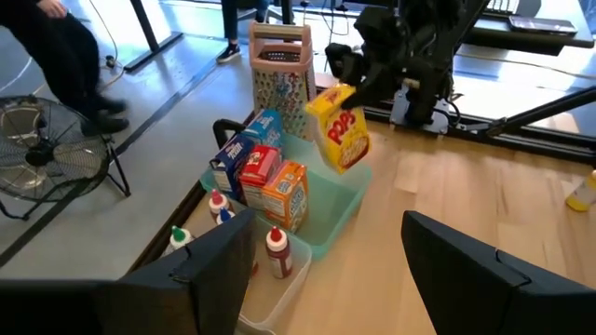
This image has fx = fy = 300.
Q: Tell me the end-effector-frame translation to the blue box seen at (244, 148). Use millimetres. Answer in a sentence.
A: In the end effector's own frame, reaching the blue box seen at (244, 148) takes a move of 103mm to the left, 79mm down and 379mm forward.
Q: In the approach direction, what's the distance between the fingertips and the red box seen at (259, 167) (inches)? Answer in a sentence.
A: Only counting the approach direction, the red box seen at (259, 167) is forward of the fingertip plane by 13.1in.
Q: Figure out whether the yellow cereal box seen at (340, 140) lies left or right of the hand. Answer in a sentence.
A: The yellow cereal box seen at (340, 140) lies to the gripper's right.
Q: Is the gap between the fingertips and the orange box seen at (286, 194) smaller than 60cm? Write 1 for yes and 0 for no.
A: 1
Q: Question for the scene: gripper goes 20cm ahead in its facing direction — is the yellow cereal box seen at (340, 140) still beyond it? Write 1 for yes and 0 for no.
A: 1
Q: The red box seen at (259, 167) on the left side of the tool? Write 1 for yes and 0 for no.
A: 1
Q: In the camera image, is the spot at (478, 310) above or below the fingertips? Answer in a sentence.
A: The spot at (478, 310) appears below the fingertips in the camera image.
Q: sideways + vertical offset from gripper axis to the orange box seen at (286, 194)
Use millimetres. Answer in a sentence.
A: To line the gripper up with the orange box seen at (286, 194) in its own frame, it should move 31mm to the left and 120mm down.
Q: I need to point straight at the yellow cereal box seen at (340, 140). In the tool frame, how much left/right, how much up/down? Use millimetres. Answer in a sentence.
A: Aligning the claw with the yellow cereal box seen at (340, 140) in the gripper's frame takes 47mm to the right and 54mm down.
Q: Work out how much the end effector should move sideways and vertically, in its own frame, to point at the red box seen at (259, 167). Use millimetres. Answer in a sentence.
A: To center the red box seen at (259, 167) on the tool axis, the gripper moves 74mm to the left and 96mm down.
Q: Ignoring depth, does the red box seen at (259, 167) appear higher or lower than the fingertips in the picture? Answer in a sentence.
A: The red box seen at (259, 167) is higher in the picture.
